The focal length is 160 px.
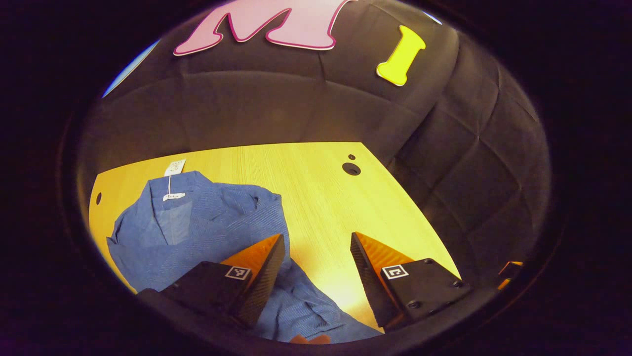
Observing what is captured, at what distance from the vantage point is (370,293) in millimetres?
74

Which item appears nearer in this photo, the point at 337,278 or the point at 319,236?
the point at 337,278

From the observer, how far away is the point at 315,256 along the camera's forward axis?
0.235m

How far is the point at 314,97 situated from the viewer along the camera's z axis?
345 mm

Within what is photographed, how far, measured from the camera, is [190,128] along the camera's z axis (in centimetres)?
28.8

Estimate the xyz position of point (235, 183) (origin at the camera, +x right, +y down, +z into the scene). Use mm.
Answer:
(-174, 4, 310)

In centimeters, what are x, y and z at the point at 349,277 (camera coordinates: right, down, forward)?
(5.6, 18.2, 21.5)

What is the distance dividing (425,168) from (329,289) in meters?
0.691

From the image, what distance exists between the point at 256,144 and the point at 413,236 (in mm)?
496

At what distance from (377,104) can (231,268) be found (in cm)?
53.6

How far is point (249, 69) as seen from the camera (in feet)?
0.753

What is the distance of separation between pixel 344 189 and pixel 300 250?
19.0 centimetres

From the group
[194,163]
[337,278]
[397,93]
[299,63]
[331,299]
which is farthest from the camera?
[397,93]

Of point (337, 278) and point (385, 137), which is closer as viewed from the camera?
point (337, 278)

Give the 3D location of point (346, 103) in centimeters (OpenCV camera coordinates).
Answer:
(8.5, -24.8, 38.3)

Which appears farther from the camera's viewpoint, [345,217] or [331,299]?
[345,217]

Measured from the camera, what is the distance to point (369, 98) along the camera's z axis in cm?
38.6

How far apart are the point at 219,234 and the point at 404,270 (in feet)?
0.812

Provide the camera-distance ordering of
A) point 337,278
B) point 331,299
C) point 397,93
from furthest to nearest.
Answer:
point 397,93, point 337,278, point 331,299

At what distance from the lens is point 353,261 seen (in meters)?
0.239

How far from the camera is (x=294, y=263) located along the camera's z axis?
21.7 cm

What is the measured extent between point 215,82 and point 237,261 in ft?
1.218

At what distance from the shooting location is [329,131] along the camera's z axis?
469 millimetres
